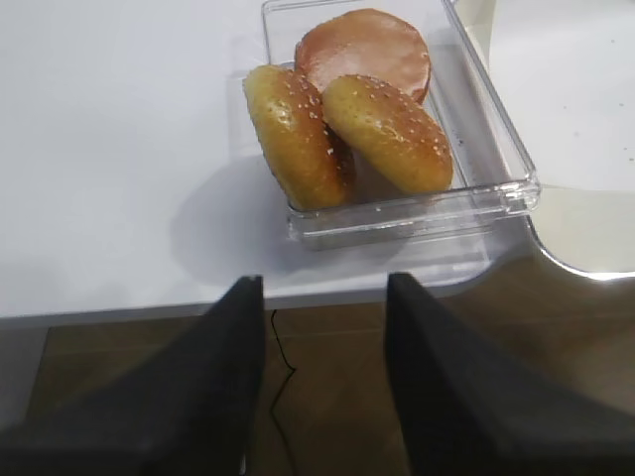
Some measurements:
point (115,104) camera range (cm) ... 36
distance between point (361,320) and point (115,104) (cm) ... 86
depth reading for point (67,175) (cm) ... 32
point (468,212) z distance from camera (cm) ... 27
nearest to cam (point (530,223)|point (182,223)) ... point (530,223)
